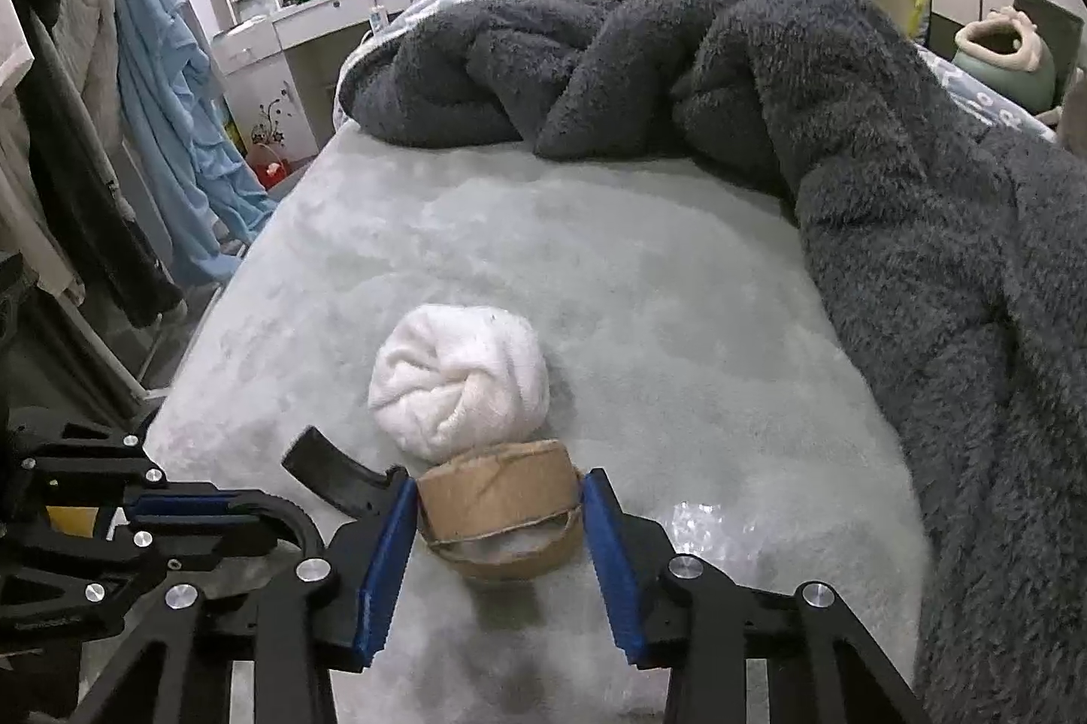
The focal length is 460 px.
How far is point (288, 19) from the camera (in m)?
1.114
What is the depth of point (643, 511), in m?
0.143
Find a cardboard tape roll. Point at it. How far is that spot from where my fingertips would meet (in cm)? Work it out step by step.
Where the fingertips would meet: at (502, 487), depth: about 12.9 cm
Cardboard tape roll: at (498, 510), depth: about 10.0 cm
Ahead = object depth - fingertip depth = 10.0 - 12.9 = -2.9 cm
Right of the fingertips: about -0.1 cm
Down from the fingertips: about -0.3 cm
Straight-line distance = sqrt(ahead^2 + right^2 + down^2) = sqrt((-2.9)^2 + (-0.1)^2 + (-0.3)^2) = 2.9 cm
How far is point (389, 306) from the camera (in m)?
0.238
